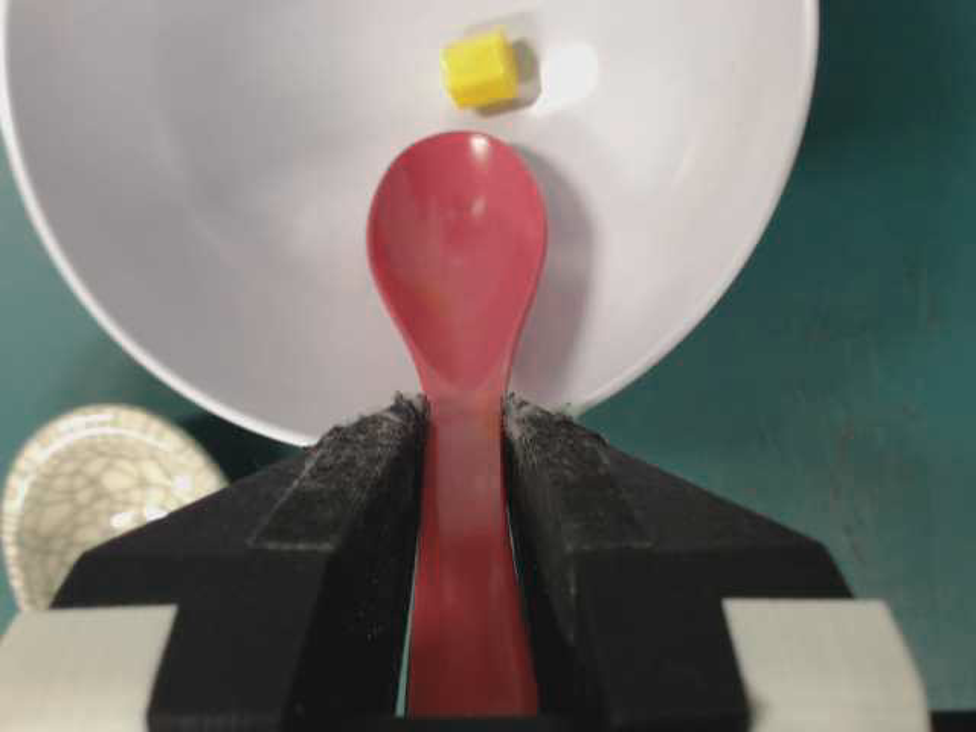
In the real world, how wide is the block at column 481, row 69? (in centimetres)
approximately 1.7 centimetres
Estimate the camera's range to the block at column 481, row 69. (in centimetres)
approximately 22.2 centimetres
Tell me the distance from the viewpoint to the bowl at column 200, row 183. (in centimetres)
approximately 21.8 centimetres
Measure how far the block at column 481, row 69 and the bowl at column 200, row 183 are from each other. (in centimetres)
approximately 6.7 centimetres
